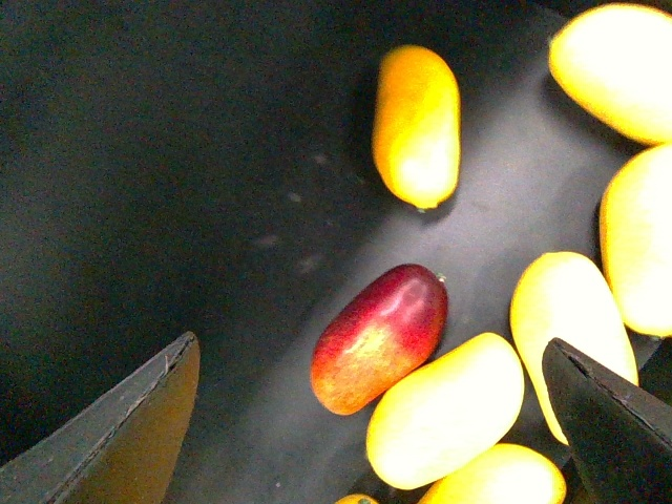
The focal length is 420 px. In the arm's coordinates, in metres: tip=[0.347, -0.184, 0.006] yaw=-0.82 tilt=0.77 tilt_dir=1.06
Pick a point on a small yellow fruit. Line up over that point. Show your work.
Small yellow fruit: pixel (416, 120)
Going straight down, the gripper lands at: (424, 346)
Error right in the image ≈ -0.001 m
Error up in the image ≈ 0.144 m
Image right, in the arm's axes = (cos(yaw), sin(yaw)) = (cos(-0.82), sin(-0.82)) = (0.682, -0.731)
Image up, in the arm's axes = (-sin(yaw), cos(yaw)) = (0.731, 0.682)
Move = error right * image right + error up * image up = -0.001 * (0.682, -0.731) + 0.144 * (0.731, 0.682) = (0.105, 0.099) m
Goal = tip + move = (0.347, -0.184) + (0.105, 0.099) = (0.452, -0.085) m
Length of the move = sqrt(0.105^2 + 0.099^2) = 0.144 m
Lined up already (within 0.02 m)? 0.144 >= 0.02, so no
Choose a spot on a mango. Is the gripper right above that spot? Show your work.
Mango: pixel (448, 412)
Going straight down, the gripper lands at: (424, 346)
Error right in the image ≈ 0.013 m
Error up in the image ≈ -0.036 m
Image right, in the arm's axes = (cos(yaw), sin(yaw)) = (cos(-0.82), sin(-0.82)) = (0.682, -0.731)
Image up, in the arm's axes = (-sin(yaw), cos(yaw)) = (0.731, 0.682)
Move = error right * image right + error up * image up = 0.013 * (0.682, -0.731) + (-0.036) * (0.731, 0.682) = (-0.017, -0.034) m
Goal = tip + move = (0.347, -0.184) + (-0.017, -0.034) = (0.330, -0.218) m
Length of the move = sqrt((-0.017)^2 + (-0.034)^2) = 0.038 m
Lined up (within 0.02 m)? 0.038 >= 0.02, so no
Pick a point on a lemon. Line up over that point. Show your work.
Lemon: pixel (635, 209)
Going straight down, the gripper lands at: (424, 346)
Error right in the image ≈ 0.119 m
Error up in the image ≈ 0.078 m
Image right, in the arm's axes = (cos(yaw), sin(yaw)) = (cos(-0.82), sin(-0.82)) = (0.682, -0.731)
Image up, in the arm's axes = (-sin(yaw), cos(yaw)) = (0.731, 0.682)
Move = error right * image right + error up * image up = 0.119 * (0.682, -0.731) + 0.078 * (0.731, 0.682) = (0.138, -0.034) m
Goal = tip + move = (0.347, -0.184) + (0.138, -0.034) = (0.485, -0.218) m
Length of the move = sqrt(0.138^2 + (-0.034)^2) = 0.142 m
Lined up already (within 0.02 m)? 0.142 >= 0.02, so no
